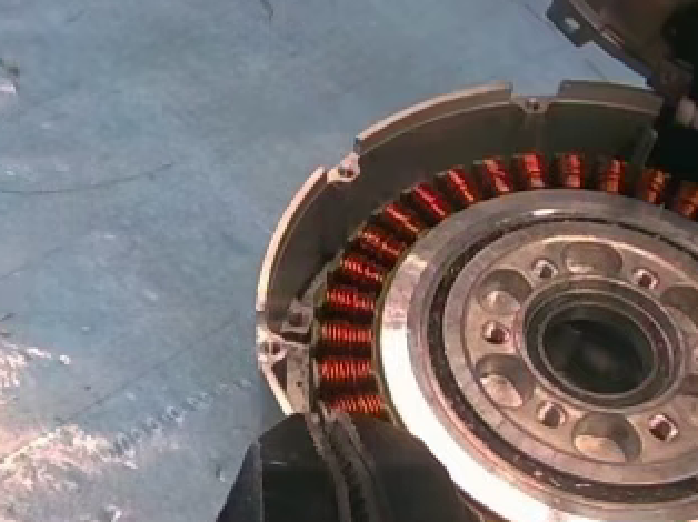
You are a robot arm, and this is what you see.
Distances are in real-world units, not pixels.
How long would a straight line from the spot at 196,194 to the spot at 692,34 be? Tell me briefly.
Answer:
Around 9.0 cm.
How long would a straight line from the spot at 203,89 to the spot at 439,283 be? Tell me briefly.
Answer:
Around 8.3 cm.
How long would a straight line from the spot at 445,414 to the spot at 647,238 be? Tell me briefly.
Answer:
Around 4.5 cm.
